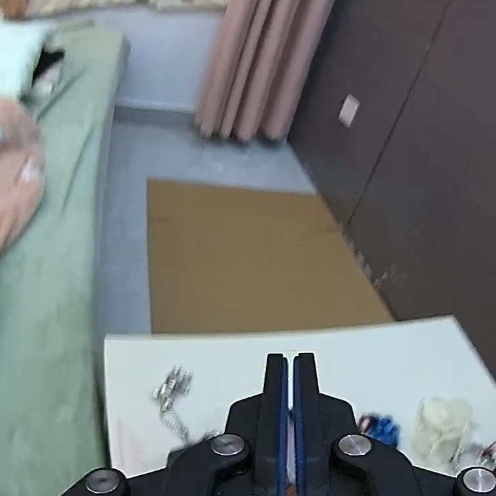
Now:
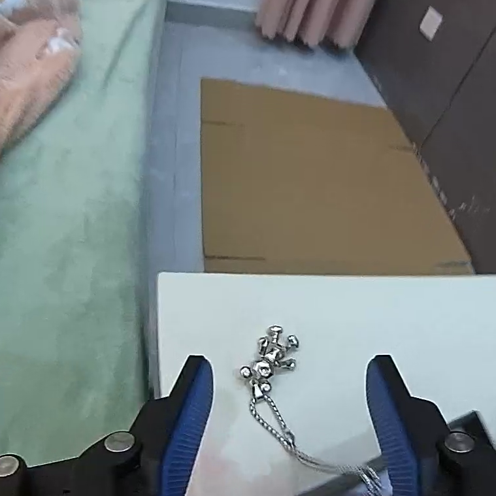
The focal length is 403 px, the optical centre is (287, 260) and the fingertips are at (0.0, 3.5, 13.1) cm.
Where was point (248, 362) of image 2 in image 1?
[158, 388]
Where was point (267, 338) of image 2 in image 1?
[170, 373]
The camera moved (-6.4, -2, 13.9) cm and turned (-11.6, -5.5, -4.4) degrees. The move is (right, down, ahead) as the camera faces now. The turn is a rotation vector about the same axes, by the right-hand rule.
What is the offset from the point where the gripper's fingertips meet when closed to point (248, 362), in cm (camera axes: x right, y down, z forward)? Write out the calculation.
In image 1: (158, 388)
Lens distortion: too large to triangulate
Depth: about 21.6 cm
Right of the camera = (x - centre x) * depth / focal length = (248 - 287) * 21.6 / 403 = -2.1 cm
Down from the camera = (y - centre y) * depth / focal length = (362 - 260) * 21.6 / 403 = 5.5 cm
From the fingertips = (right, down, depth) - fingertips = (-2.1, 5.5, 21.6) - (0.0, 3.5, 13.1) = (-2.1, 2.0, 8.5) cm
Between the fingers? no
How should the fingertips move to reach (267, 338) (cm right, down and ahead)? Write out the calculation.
In image 1: (170, 373)
Lens distortion: too large to triangulate
Depth: about 22.5 cm
Right of the camera = (x - centre x) * depth / focal length = (267 - 287) * 22.5 / 403 = -1.1 cm
Down from the camera = (y - centre y) * depth / focal length = (338 - 260) * 22.5 / 403 = 4.4 cm
From the fingertips = (right, down, depth) - fingertips = (-1.1, 4.4, 22.5) - (0.0, 3.5, 13.1) = (-1.1, 0.9, 9.4) cm
Between the fingers? no
